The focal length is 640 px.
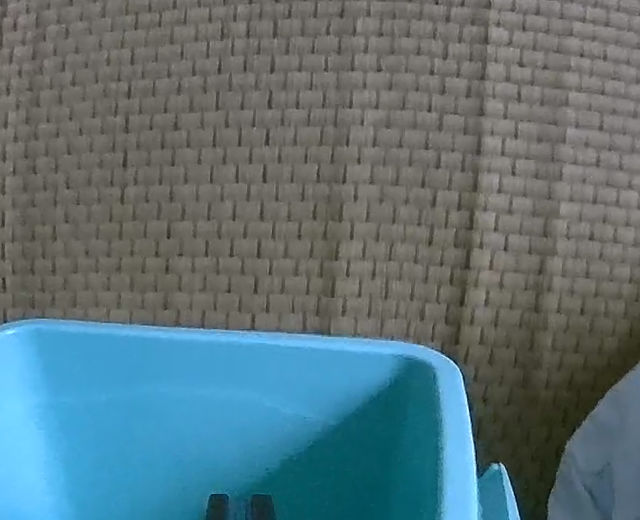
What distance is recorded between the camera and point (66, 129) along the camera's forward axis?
41.3 cm

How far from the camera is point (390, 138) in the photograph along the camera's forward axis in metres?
0.401

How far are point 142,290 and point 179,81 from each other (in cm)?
14.3

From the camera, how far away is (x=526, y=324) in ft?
1.311

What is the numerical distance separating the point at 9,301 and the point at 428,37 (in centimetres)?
34.3

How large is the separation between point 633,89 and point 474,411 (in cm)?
24.1

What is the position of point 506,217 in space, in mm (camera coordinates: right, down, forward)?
(119, -29, 399)

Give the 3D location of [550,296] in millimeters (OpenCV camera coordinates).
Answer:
(149, 20, 398)

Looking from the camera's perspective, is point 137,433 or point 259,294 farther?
point 259,294

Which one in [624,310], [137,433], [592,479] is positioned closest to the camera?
[592,479]

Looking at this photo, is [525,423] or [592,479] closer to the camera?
[592,479]

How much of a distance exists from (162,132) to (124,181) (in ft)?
0.138

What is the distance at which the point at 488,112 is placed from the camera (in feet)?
1.293

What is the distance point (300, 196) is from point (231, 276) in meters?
0.070

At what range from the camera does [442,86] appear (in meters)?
0.394

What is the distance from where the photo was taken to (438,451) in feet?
0.749

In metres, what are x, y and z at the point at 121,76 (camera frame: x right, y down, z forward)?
(-0.128, -0.126, 0.406)

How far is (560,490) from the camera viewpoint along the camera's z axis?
1.109 ft

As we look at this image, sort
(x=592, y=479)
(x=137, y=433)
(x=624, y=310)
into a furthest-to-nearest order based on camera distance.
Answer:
(x=624, y=310)
(x=137, y=433)
(x=592, y=479)

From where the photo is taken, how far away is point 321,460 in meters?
0.326

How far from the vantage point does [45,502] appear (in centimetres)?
34.4

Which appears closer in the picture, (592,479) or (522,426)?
(592,479)

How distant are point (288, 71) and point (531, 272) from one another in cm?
19.9
